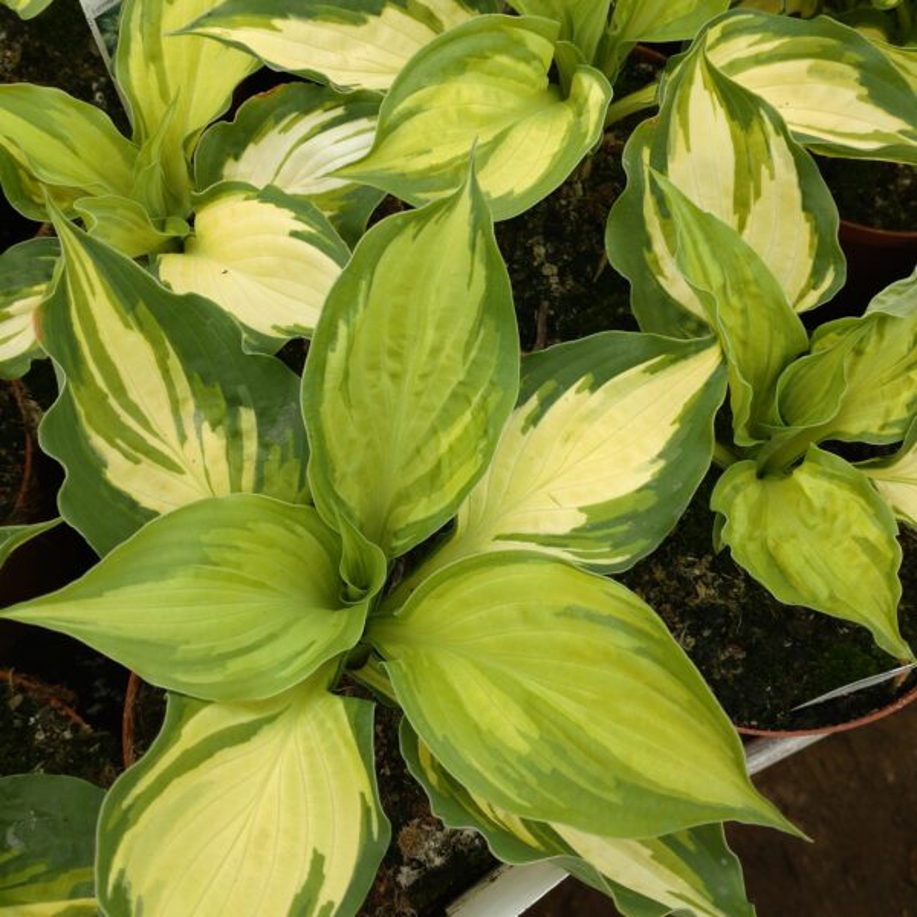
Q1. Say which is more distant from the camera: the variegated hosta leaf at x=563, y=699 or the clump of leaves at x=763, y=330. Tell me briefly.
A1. The clump of leaves, I'd say.

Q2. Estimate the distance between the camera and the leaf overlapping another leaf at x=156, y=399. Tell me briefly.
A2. Roughly 48.1 cm.

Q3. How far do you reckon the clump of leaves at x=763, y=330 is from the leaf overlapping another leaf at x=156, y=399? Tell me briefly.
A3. About 21.6 cm.

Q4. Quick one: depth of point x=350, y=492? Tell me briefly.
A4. I'd estimate 48.2 cm.

